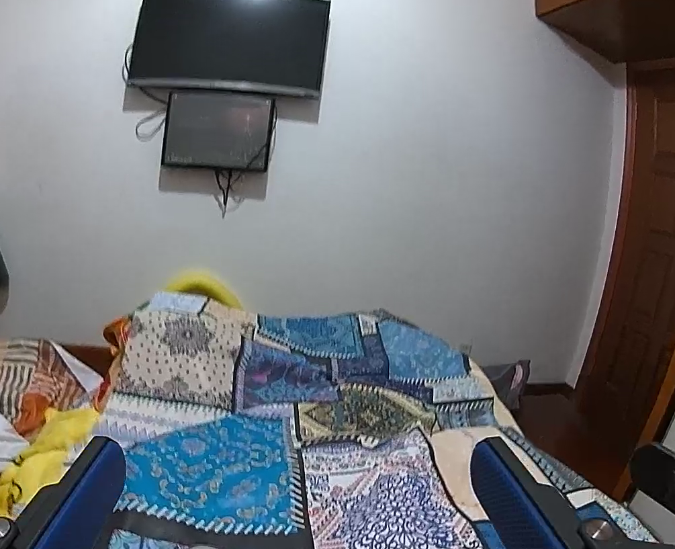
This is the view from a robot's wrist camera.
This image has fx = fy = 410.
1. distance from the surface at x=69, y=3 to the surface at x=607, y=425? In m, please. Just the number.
3.2
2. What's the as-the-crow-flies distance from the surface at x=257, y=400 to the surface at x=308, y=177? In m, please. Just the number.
1.1
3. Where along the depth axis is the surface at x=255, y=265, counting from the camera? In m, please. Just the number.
1.6
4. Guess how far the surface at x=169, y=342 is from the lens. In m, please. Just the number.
0.7
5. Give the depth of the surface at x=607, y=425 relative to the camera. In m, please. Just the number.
1.7
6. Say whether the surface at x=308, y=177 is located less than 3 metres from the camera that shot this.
yes
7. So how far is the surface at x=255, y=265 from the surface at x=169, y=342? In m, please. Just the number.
0.9
